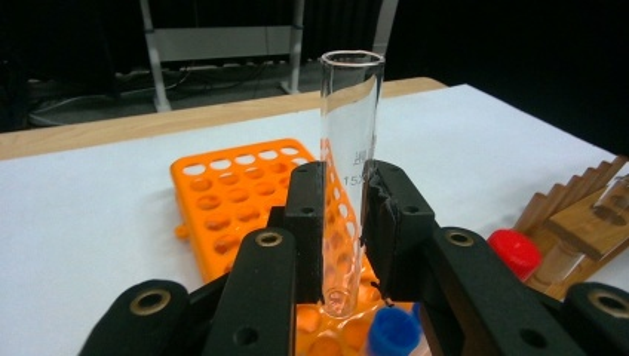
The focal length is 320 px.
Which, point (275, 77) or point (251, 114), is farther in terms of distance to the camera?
point (275, 77)

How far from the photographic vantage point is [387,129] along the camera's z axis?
46.8cm

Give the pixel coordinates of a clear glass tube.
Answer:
[349, 149]

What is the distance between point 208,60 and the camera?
2070mm

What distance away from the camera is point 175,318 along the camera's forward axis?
0.05 m

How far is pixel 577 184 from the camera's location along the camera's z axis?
0.944ft

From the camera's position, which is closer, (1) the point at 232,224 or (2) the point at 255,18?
(1) the point at 232,224

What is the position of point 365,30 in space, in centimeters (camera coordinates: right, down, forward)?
(40.9, -115.8, 251.1)

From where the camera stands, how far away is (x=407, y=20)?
4.645 ft

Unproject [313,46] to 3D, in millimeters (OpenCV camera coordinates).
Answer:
(2, -962, 2350)

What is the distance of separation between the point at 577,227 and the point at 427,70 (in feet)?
4.32

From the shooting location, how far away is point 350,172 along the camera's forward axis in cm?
7.8

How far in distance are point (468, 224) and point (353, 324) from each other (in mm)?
202

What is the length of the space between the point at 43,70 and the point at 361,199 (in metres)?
2.05

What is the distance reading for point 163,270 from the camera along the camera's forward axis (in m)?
0.24

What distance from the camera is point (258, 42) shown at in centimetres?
170.7

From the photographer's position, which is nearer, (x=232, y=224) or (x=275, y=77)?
(x=232, y=224)

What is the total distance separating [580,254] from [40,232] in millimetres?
403
